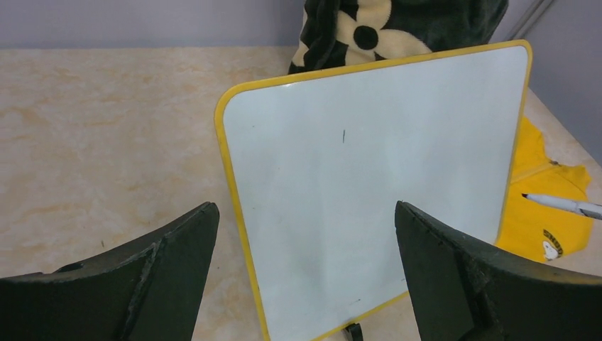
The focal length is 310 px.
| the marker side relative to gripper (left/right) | right |
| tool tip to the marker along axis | 0.032 m |
